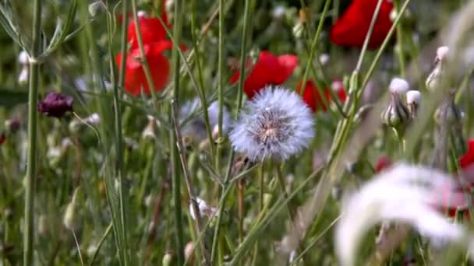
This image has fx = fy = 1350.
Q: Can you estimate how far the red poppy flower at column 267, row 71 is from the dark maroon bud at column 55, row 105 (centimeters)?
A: 14.5 cm.
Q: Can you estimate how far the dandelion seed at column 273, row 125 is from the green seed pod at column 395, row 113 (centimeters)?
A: 6.3 cm.
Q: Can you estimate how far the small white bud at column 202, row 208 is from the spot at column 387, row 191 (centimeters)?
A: 28.8 cm.
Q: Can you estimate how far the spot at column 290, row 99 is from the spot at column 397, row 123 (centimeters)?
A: 5.6 cm.
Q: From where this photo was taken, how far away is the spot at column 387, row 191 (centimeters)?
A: 42.1 cm.
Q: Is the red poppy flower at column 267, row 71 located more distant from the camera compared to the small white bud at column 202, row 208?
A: Yes.
